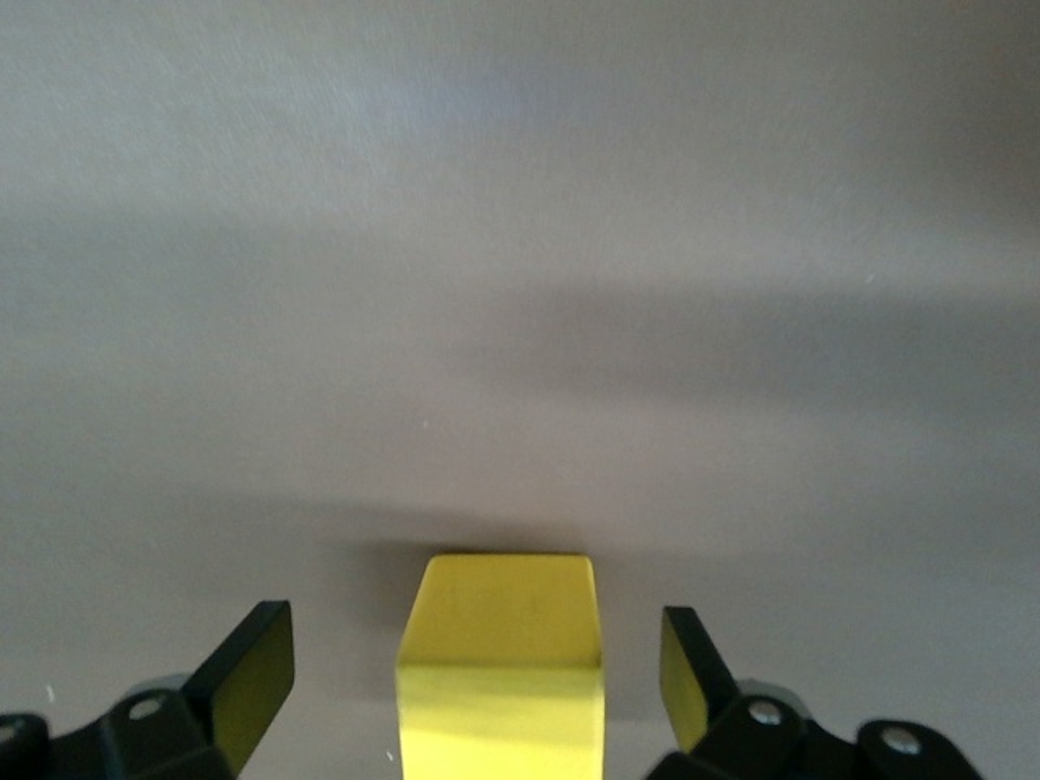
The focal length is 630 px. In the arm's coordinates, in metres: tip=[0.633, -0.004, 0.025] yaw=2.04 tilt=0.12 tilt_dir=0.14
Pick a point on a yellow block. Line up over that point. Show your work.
Yellow block: at (499, 658)
Spot straight below the gripper: (482, 621)
Offset right in the image ≈ 0.005 m
Offset up in the image ≈ 0.000 m
Image right, in the arm's axes = (cos(yaw), sin(yaw)) = (cos(2.04), sin(2.04)) = (-0.452, 0.892)
Image up, in the arm's axes = (-sin(yaw), cos(yaw)) = (-0.892, -0.452)
Move = offset right · image right + offset up · image up = 0.005 · (-0.452, 0.892) + 0.000 · (-0.892, -0.452) = (-0.002, 0.004) m
Goal = tip + move = (0.633, -0.004) + (-0.002, 0.004) = (0.631, 0.000) m
Distance to move = √((-0.002)² + 0.004²) = 0.004 m
Lined up before the move (within 0.02 m)? 0.004 < 0.02, so yes
